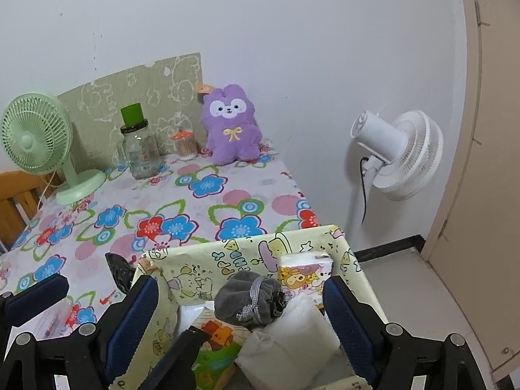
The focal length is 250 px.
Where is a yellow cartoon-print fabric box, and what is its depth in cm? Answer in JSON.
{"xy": [189, 274], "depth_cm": 23.9}
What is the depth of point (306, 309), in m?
0.20
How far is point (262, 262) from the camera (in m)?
0.24
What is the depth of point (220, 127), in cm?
56.3
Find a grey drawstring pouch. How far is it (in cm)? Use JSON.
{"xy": [249, 301], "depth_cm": 19.3}
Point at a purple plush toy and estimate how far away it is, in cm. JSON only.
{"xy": [233, 138], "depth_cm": 56.2}
